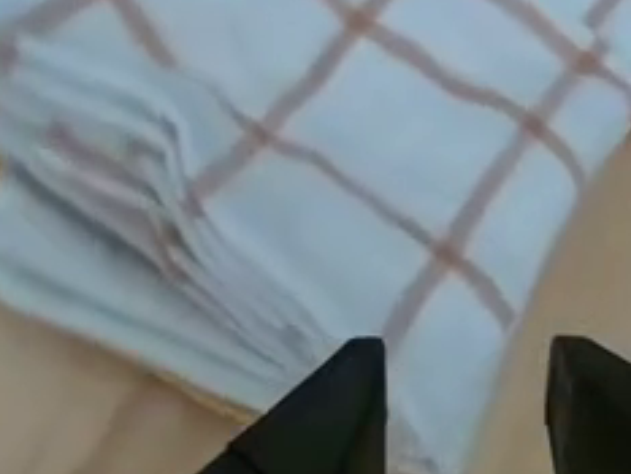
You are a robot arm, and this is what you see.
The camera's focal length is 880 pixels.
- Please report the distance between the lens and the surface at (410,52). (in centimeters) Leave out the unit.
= 27.6
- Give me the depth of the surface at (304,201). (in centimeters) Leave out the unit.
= 24.2
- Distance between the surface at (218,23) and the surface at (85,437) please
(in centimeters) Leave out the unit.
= 13.7
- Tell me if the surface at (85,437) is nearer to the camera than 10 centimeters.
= nope
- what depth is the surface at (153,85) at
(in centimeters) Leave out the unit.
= 23.2
